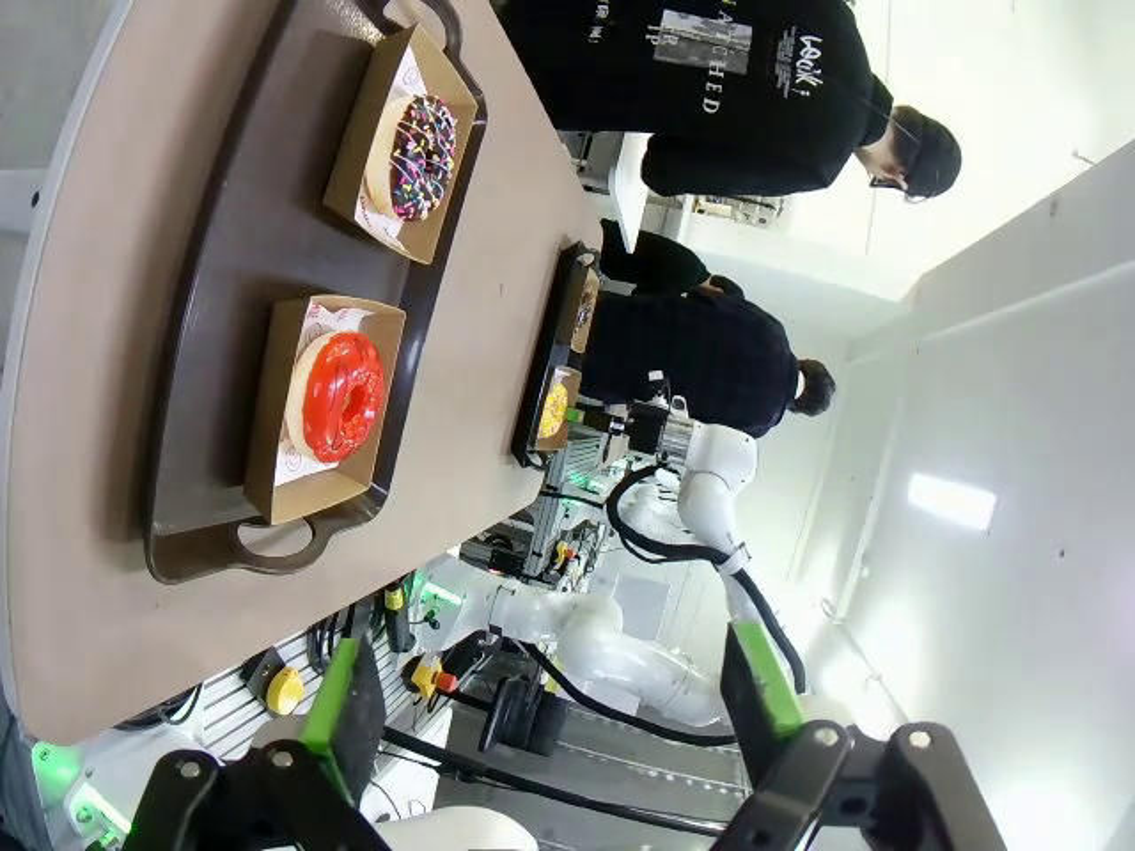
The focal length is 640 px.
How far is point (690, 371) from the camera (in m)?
1.52
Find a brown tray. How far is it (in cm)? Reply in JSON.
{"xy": [266, 247], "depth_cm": 34.2}
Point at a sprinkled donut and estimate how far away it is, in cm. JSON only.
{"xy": [415, 140], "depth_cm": 40.2}
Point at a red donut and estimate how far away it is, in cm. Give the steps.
Position in the image: (337, 376)
Edge pixels: (323, 462), (348, 331)
Size in the image = √((348 - 323)² + (462 - 331)²) = 133 px
Actual size ≈ 8.9 cm
Depth = focal length × actual size / size in the image = 640 × 8.9 / 133 = 42.8 cm
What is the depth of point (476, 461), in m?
0.87
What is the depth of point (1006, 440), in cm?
257.2
